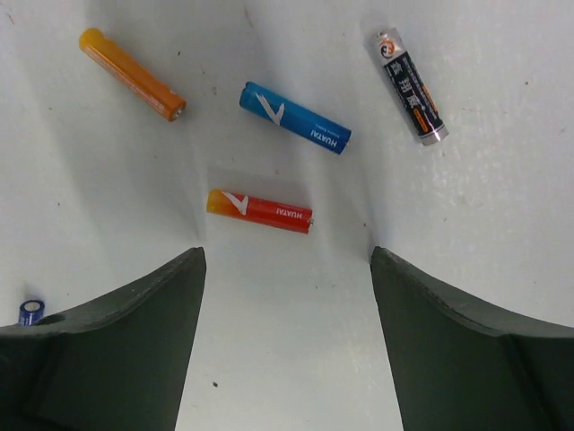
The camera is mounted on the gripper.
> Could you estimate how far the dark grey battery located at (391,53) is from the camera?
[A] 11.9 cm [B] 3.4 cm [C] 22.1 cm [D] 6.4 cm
A
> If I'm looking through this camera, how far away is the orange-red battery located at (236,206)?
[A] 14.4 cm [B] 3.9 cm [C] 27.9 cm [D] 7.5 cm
A
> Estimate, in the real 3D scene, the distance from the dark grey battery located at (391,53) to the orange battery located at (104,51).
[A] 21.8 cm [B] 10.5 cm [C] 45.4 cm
B
